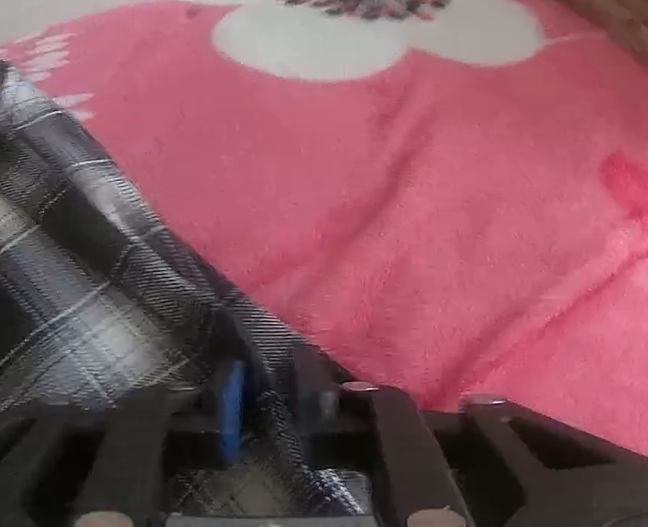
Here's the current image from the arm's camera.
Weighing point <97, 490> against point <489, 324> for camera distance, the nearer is point <97, 490>.
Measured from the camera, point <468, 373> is 17.2 centimetres away.
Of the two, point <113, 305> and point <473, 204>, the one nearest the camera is point <113, 305>.
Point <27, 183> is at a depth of 17.8 centimetres.
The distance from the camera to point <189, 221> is 19.9 centimetres.
